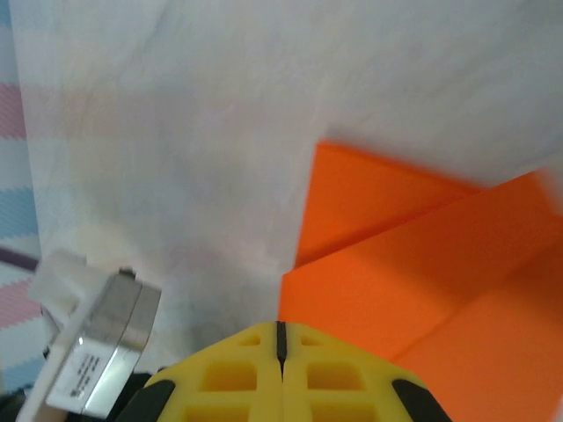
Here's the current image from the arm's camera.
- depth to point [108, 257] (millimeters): 342
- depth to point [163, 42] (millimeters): 210
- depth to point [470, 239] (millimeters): 103
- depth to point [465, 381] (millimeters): 110
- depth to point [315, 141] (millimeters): 140
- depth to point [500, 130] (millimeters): 94
